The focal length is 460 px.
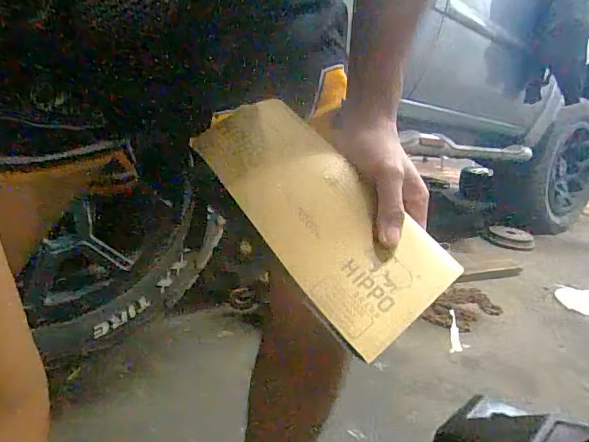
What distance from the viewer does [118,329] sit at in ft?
2.82

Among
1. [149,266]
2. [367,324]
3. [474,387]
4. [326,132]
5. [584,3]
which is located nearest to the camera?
[367,324]

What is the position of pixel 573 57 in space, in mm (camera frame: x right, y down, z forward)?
(1089, -636, 1782)

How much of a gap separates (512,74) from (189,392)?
1.72m

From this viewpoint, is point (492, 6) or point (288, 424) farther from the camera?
point (492, 6)

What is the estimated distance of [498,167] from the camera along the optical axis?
2.18m

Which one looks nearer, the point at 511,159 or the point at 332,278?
the point at 332,278

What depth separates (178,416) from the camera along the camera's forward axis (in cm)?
84.1

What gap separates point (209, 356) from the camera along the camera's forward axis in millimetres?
910

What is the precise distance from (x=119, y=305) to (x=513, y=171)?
1965mm

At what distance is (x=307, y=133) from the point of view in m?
0.42

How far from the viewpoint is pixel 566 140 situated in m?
2.31

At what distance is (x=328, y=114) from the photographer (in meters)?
0.47

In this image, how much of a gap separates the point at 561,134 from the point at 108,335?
2294 millimetres

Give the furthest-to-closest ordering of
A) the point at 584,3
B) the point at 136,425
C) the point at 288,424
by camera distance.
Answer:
the point at 584,3 → the point at 136,425 → the point at 288,424

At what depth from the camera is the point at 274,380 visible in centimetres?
62.7

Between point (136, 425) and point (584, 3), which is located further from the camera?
point (584, 3)

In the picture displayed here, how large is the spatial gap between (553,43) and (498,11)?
0.25 meters

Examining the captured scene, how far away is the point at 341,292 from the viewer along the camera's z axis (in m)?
0.36

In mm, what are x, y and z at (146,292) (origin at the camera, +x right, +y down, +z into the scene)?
(-291, 140, 898)

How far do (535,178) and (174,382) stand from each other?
204.3 cm

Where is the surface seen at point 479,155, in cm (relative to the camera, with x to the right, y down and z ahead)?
(90.1, -31.8, 222.1)

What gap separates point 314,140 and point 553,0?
70.45 inches
